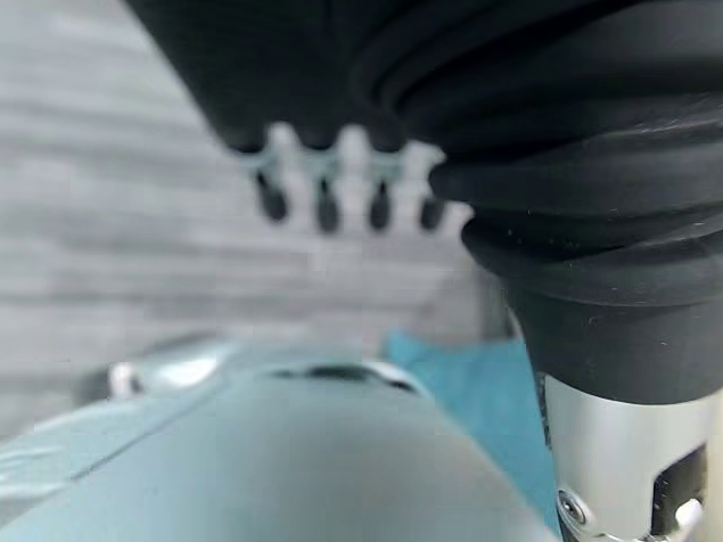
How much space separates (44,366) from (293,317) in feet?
1.079

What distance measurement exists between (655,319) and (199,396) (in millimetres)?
178

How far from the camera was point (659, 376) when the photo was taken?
0.067m

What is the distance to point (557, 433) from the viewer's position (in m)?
0.089

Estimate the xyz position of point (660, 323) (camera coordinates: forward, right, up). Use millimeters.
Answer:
(64, 55, -10)

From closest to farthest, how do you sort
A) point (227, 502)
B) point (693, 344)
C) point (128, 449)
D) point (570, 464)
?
point (693, 344) < point (570, 464) < point (227, 502) < point (128, 449)

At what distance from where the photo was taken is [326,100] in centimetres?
8.9

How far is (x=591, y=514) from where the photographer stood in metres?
0.094

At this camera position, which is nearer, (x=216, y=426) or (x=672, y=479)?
(x=672, y=479)

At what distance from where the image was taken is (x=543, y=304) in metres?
0.074

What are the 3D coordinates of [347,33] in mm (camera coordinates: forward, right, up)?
(64, -2, 40)

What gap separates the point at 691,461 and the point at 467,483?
67 mm

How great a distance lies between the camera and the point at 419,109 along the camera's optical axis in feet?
0.226

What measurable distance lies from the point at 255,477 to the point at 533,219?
0.388ft

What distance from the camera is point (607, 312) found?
0.067m

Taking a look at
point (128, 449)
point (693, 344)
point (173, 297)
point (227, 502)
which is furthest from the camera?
point (173, 297)

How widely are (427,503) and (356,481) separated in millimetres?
24

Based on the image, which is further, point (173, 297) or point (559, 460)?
point (173, 297)

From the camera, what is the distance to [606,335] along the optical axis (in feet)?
0.225

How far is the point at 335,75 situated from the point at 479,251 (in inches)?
2.09

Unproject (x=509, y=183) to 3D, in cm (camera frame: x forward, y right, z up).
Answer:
(6.1, 2.5, 1.5)

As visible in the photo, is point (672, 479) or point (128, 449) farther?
point (128, 449)

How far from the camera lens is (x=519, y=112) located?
0.189 ft
